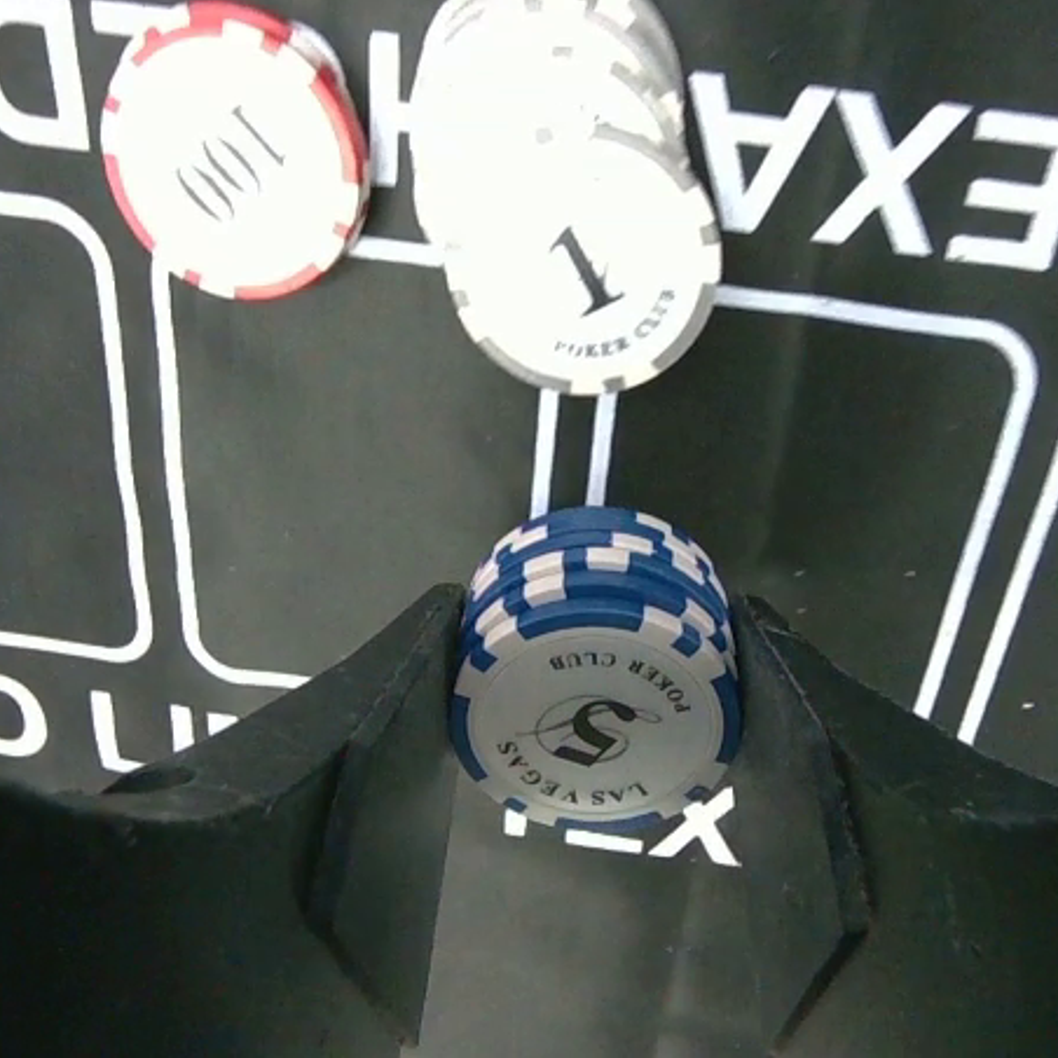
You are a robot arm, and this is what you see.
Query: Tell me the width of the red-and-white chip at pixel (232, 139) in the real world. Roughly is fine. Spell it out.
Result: Forty-two millimetres
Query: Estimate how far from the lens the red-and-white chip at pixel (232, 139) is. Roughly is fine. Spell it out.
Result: One hundred thirty-seven millimetres
